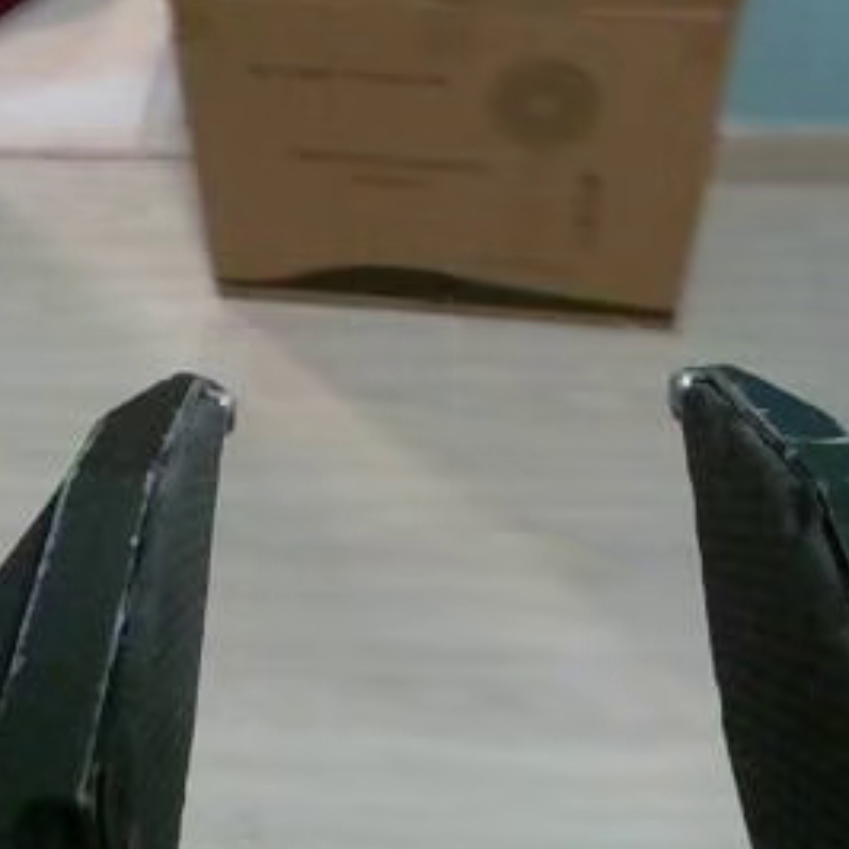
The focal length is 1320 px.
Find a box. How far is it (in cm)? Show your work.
Pixel: (454, 36)
Endpoints: (175, 17), (729, 50)
Size in the image = sqrt((729 - 175)^2 + (50 - 17)^2) = 555 px
Physical size: about 37.7 cm
Depth = focal length * physical size / size in the image = 1320 * 37.7 / 555 = 89.7 cm
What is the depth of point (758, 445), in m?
0.092
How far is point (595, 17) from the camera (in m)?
0.866
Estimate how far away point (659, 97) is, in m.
0.901
